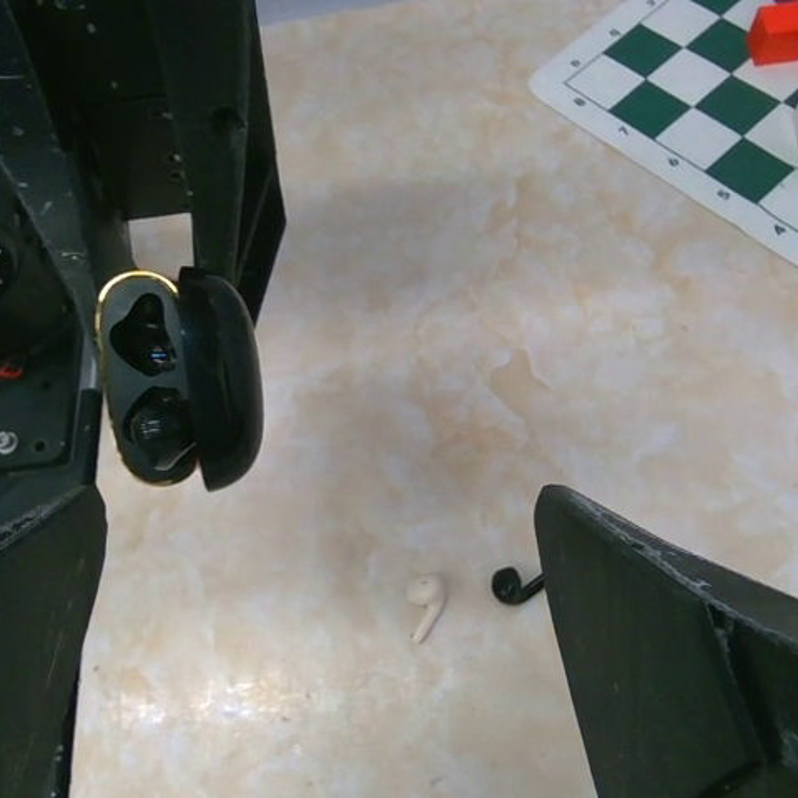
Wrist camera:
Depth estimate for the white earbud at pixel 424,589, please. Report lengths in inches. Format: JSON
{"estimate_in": 13.8}
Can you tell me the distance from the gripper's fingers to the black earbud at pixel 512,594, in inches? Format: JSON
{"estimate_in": 8.9}
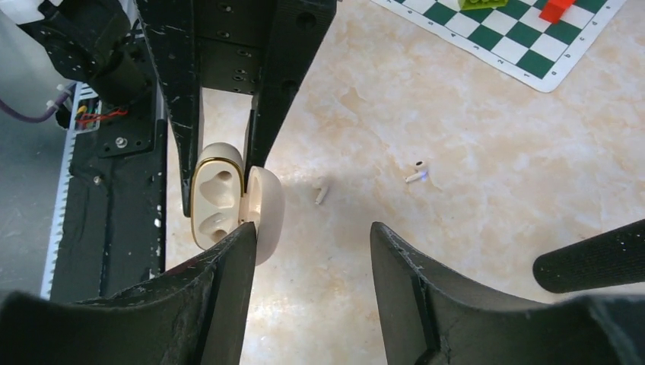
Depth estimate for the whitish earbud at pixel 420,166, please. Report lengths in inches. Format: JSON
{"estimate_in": 14.4}
